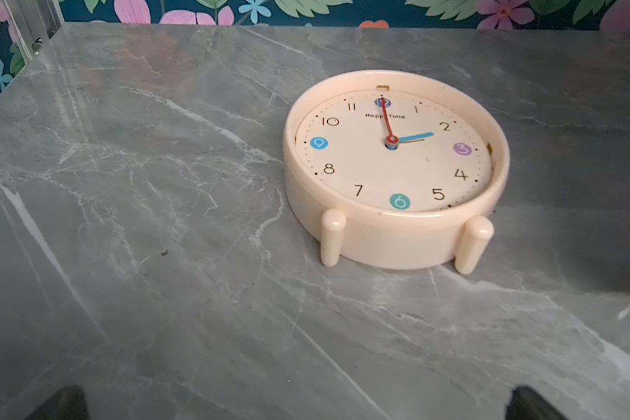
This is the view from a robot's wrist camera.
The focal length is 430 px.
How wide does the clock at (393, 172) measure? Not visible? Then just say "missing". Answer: 114 mm
